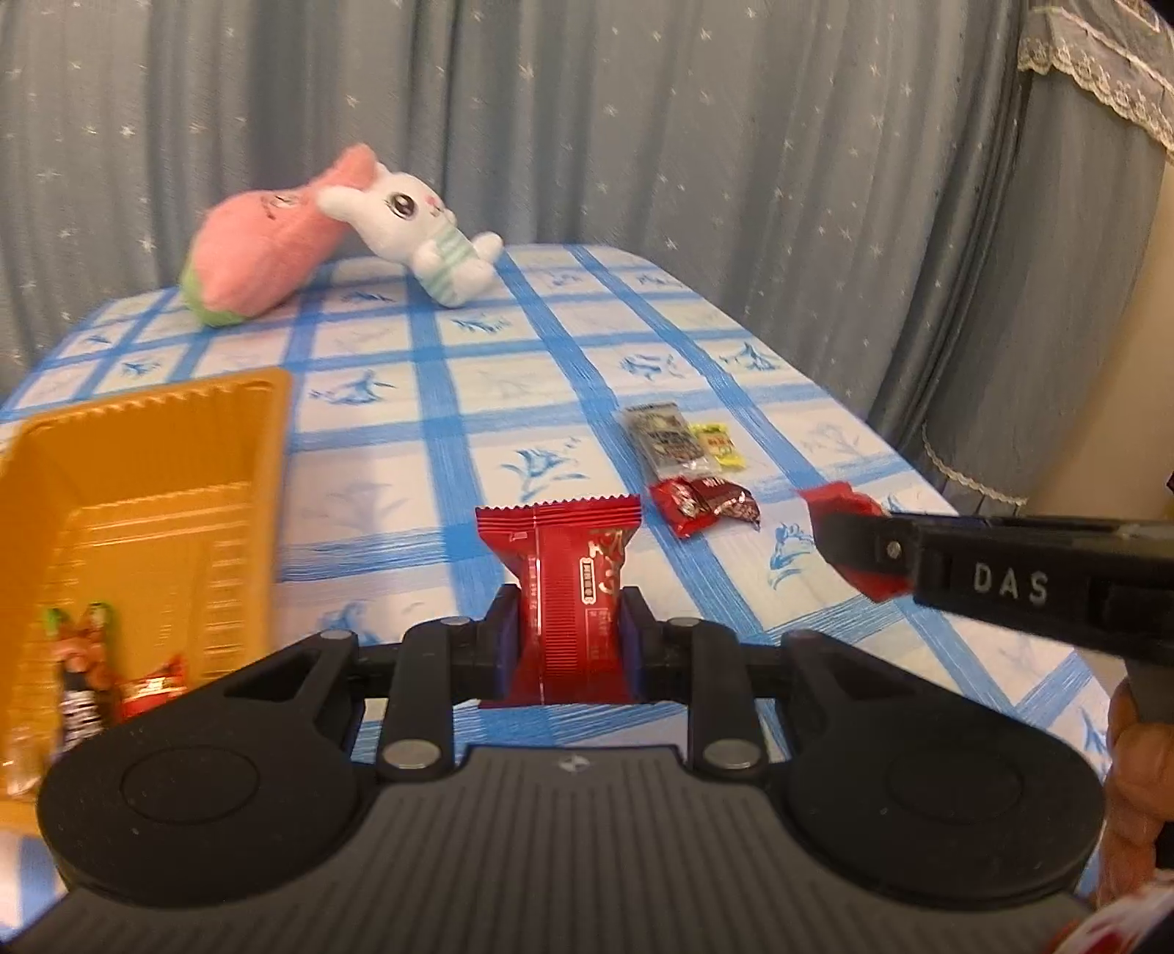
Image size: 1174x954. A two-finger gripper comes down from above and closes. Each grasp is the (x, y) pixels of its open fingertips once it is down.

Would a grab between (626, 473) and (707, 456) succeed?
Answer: Yes

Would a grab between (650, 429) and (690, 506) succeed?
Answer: No

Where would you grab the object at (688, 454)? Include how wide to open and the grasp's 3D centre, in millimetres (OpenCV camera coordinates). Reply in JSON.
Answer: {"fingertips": [[626, 486], [730, 472]], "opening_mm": 76, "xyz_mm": [69, 9, 343]}

